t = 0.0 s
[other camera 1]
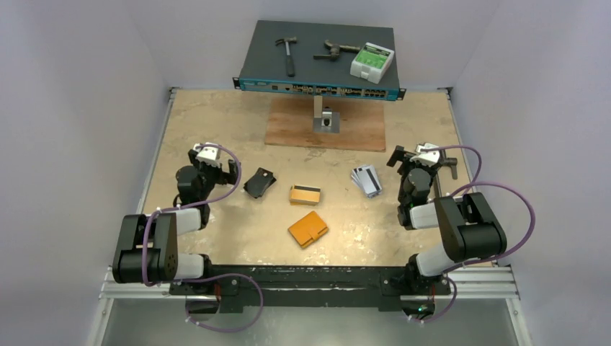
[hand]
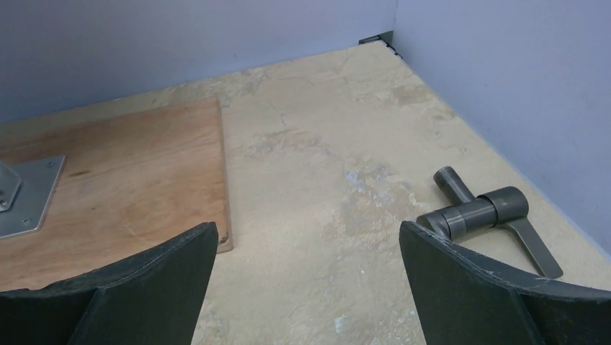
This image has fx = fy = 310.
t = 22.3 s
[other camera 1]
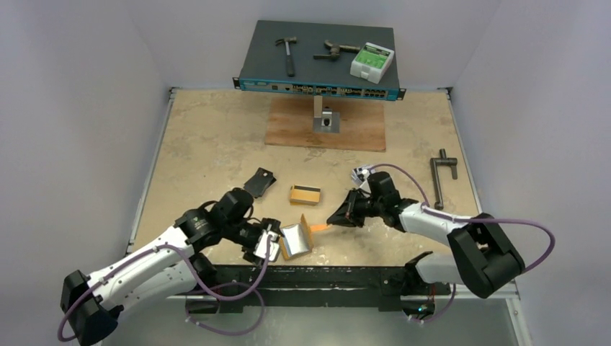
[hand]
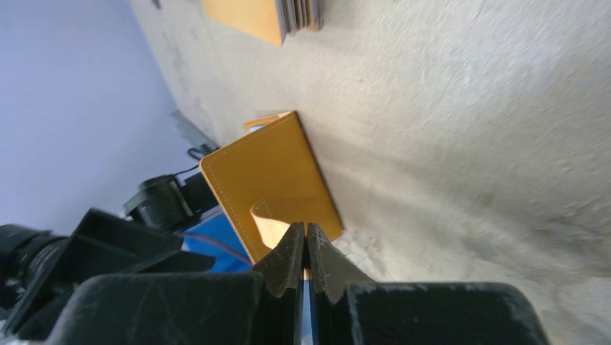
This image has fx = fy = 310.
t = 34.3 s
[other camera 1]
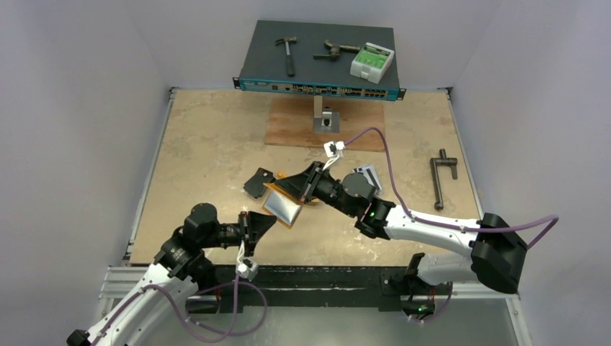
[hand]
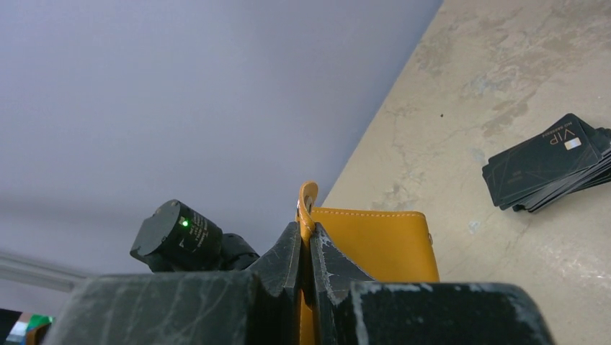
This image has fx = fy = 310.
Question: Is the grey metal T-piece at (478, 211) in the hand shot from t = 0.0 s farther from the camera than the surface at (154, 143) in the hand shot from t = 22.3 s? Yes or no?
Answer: no

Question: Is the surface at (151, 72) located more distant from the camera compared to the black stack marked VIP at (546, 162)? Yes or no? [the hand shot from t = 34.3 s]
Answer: yes

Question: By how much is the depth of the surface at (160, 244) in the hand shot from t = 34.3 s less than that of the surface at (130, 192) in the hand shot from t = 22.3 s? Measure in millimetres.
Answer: 472 millimeters

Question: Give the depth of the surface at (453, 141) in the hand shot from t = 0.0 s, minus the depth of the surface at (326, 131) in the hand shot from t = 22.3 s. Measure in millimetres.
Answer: 140 millimeters

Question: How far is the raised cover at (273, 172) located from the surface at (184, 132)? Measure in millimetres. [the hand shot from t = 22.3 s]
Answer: 548 millimeters

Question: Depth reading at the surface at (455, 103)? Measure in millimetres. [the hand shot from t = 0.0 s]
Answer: 409 millimeters

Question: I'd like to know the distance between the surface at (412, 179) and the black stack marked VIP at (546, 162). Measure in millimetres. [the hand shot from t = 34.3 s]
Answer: 202 millimeters

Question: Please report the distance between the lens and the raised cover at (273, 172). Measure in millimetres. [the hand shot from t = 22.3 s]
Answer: 212 millimeters

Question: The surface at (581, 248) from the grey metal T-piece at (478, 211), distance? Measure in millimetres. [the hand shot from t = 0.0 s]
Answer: 88 millimeters

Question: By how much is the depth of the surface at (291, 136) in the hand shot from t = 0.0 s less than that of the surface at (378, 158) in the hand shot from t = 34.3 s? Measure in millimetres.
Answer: 218 millimeters

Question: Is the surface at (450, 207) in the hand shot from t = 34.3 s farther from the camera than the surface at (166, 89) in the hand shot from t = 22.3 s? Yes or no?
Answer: no

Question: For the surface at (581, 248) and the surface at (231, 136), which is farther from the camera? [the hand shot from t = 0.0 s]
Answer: the surface at (231, 136)

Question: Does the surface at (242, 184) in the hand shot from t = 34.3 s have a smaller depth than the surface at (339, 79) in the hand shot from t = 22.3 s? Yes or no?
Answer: no

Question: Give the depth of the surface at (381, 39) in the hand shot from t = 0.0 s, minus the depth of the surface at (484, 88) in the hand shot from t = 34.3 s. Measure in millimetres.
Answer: 99 millimeters

